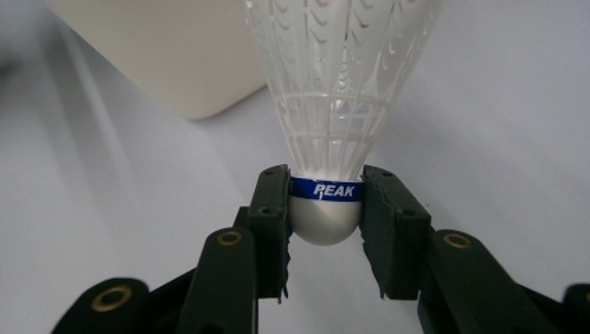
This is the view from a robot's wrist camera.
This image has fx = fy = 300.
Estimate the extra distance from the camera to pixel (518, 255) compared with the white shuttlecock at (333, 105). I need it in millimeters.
78mm
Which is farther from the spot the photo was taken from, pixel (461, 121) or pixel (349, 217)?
pixel (461, 121)
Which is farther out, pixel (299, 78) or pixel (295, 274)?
pixel (295, 274)
